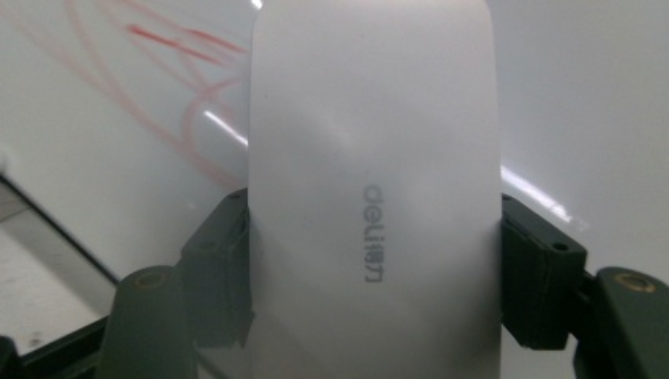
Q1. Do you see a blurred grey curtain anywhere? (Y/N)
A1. N

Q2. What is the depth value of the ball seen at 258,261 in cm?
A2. No ball visible

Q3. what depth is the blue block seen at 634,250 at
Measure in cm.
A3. Not visible

